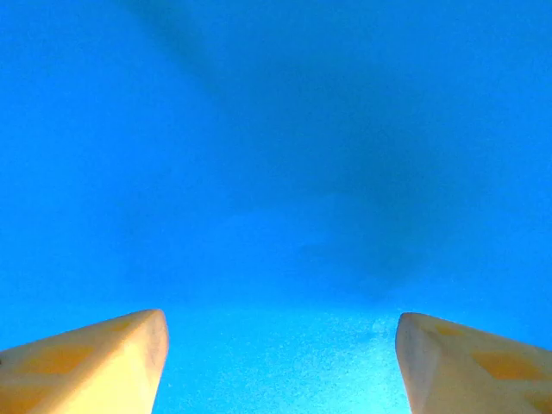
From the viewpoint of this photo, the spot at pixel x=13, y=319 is 0.12 m away.
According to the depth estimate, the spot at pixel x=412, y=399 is 0.08 m from the camera.
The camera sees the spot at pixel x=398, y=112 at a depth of 0.10 m.
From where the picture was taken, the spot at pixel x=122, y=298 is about 0.12 m away.
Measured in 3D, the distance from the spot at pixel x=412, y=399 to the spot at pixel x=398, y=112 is 0.08 m.
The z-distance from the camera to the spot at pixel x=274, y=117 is 0.10 m.
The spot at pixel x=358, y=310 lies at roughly 0.11 m from the camera.
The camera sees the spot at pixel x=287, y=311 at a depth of 0.11 m.
